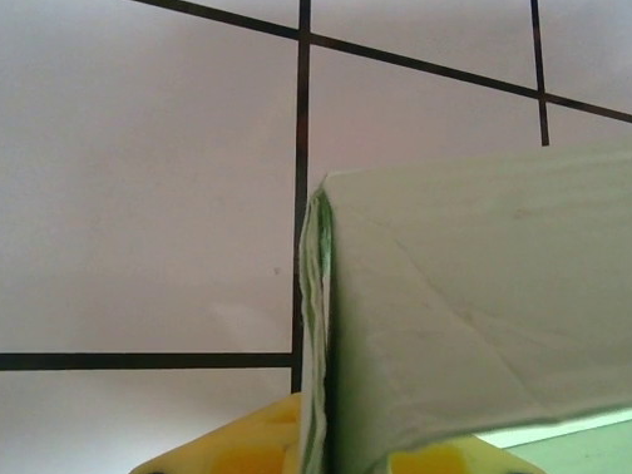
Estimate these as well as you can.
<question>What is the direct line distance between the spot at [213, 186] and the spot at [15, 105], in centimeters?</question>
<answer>Approximately 5.2 cm.</answer>
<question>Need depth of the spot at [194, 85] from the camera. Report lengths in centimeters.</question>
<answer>Depth: 14.2 cm.</answer>
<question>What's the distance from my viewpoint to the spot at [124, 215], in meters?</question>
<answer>Looks like 0.129 m.</answer>
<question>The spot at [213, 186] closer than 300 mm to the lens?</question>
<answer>Yes.</answer>
